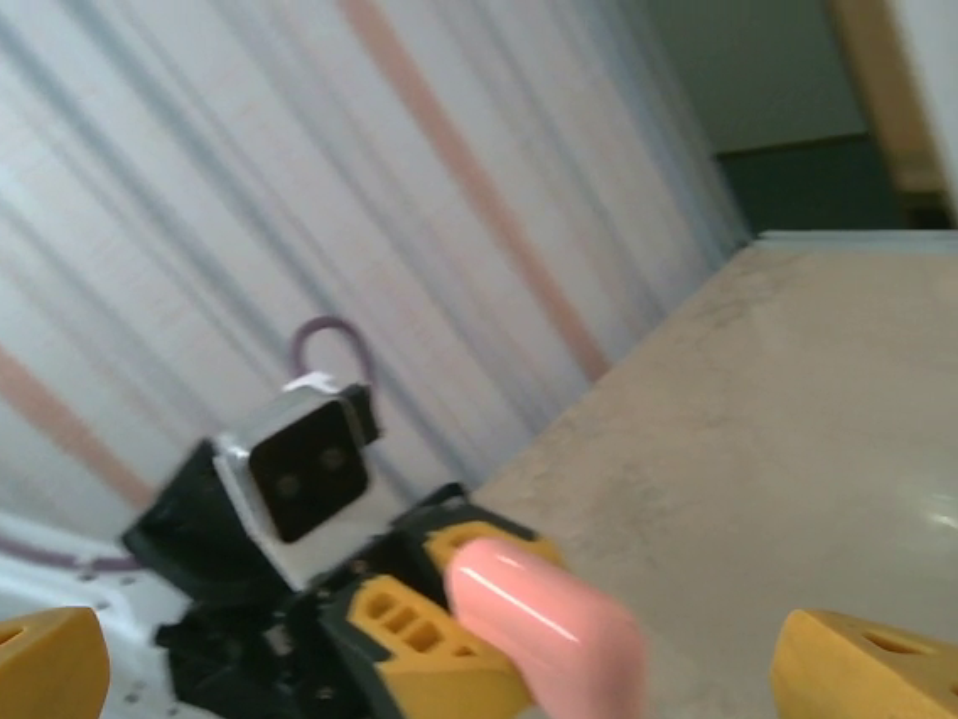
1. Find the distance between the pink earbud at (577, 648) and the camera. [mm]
Along the camera's viewing axis, the pink earbud at (577, 648) is 157 mm out.
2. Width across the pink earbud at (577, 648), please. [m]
A grasp on the pink earbud at (577, 648) requires a jaw opening of about 0.028 m.
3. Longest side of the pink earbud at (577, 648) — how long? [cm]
The estimate for the length of the pink earbud at (577, 648) is 6.1 cm.
